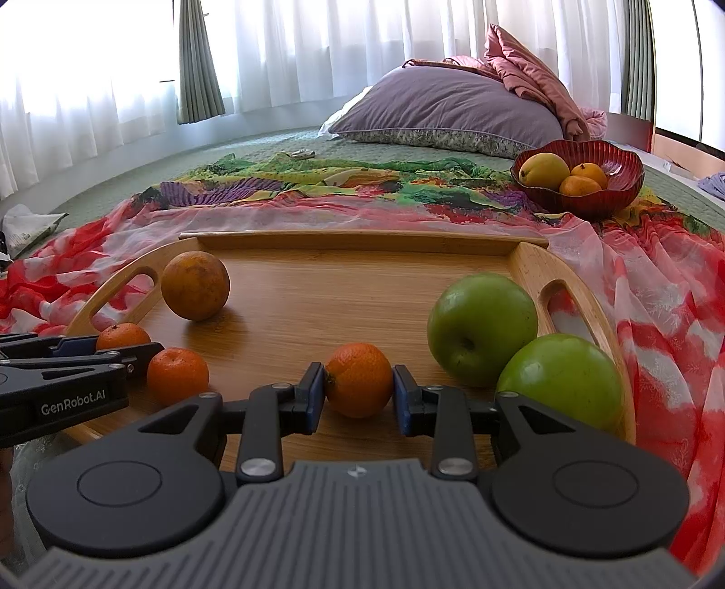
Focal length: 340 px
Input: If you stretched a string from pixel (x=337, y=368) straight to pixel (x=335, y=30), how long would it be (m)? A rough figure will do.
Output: roughly 1.65m
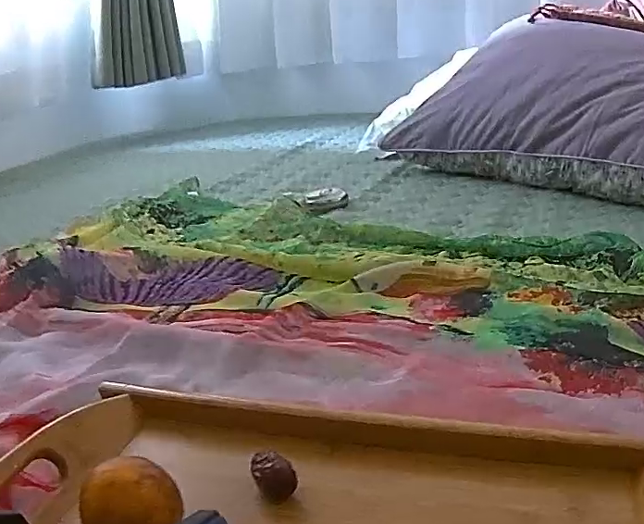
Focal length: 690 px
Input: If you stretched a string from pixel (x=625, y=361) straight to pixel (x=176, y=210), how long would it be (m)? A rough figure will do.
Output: roughly 0.68m
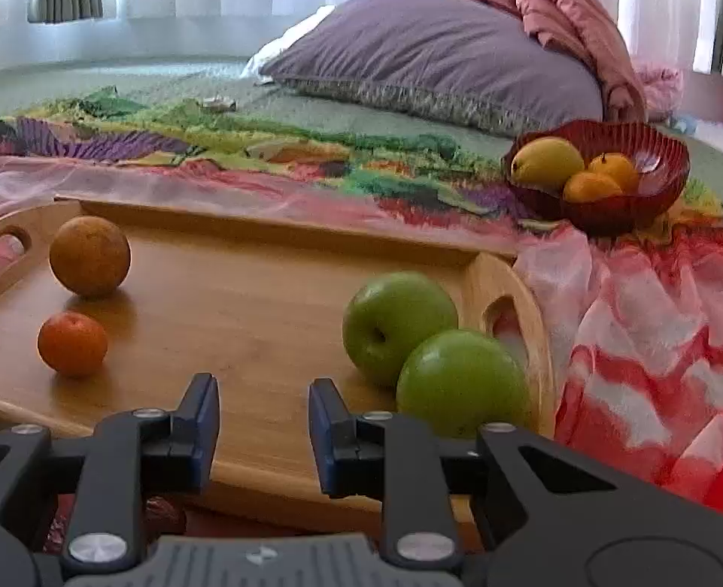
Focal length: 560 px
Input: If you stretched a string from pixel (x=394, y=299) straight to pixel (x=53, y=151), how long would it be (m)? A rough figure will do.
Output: roughly 0.53m
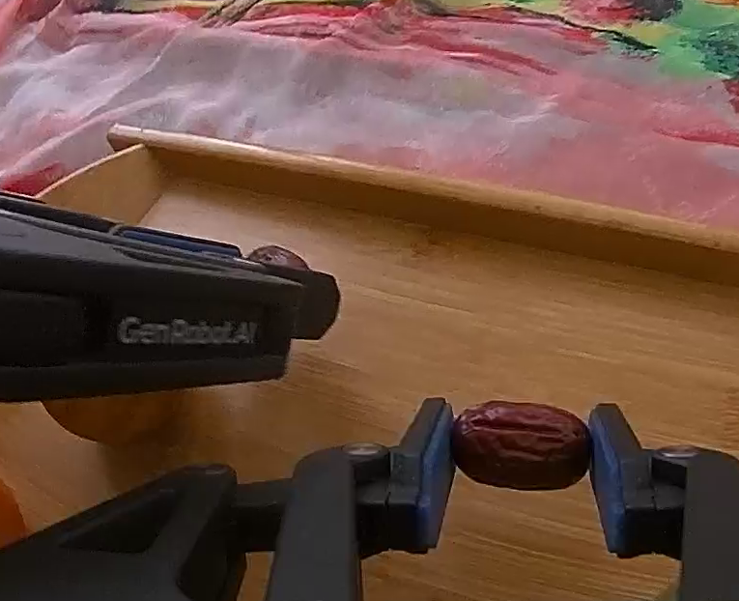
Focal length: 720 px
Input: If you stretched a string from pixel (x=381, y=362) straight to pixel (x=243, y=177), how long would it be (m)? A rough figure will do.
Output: roughly 0.11m
